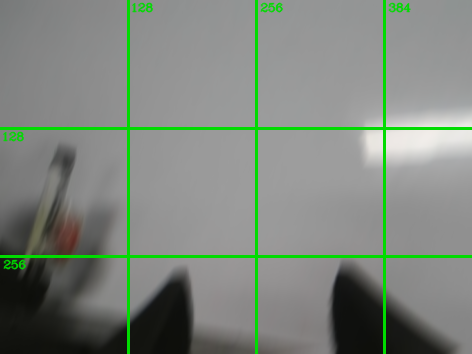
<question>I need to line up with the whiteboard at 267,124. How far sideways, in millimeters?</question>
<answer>Right 6 millimetres</answer>
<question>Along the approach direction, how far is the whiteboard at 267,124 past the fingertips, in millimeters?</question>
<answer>206 millimetres</answer>
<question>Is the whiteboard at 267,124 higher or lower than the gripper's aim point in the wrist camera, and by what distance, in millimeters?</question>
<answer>Up 10 millimetres</answer>
